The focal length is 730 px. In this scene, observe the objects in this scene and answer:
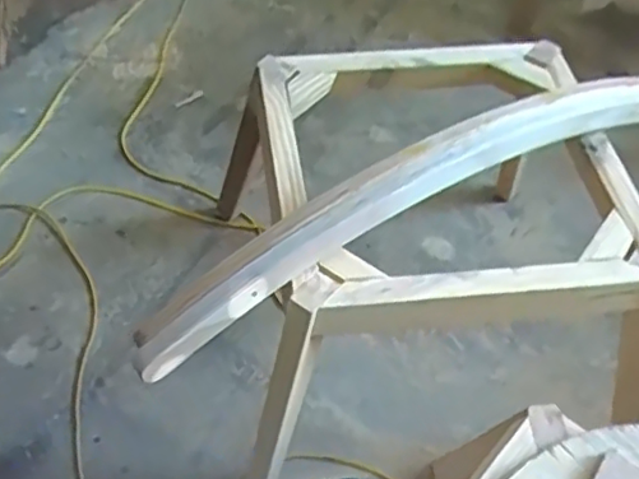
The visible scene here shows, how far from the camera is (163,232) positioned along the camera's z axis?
141.3cm

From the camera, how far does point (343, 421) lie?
3.813ft

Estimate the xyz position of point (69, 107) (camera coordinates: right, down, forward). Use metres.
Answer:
(-0.601, -0.317, 1.727)

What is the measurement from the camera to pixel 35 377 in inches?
45.27

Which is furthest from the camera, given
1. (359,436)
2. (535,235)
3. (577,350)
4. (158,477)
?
(535,235)

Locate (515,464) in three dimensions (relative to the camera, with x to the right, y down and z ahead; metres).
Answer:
(0.185, 0.213, 0.689)

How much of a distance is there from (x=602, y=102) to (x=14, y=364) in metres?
0.98

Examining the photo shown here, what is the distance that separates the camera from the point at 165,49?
1779 millimetres

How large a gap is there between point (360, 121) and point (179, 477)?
85.6 centimetres

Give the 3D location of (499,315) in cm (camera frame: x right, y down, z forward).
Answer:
(21.3, 9.1, 87.2)

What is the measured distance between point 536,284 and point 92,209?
921 millimetres

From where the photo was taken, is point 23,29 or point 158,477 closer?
point 158,477

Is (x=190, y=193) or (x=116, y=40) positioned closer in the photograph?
(x=190, y=193)

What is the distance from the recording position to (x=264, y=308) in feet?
4.03

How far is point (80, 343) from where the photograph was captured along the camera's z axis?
46.53 inches

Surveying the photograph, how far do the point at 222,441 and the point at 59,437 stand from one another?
250 millimetres

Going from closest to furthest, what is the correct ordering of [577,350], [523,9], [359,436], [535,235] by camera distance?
[359,436] → [577,350] → [535,235] → [523,9]

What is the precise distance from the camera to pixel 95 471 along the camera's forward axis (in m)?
1.05

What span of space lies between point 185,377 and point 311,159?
1.983 ft

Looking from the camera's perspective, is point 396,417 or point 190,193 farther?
point 190,193

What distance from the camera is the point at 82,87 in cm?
176.2

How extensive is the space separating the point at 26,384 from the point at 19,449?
117 mm

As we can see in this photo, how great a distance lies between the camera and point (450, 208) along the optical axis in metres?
1.48
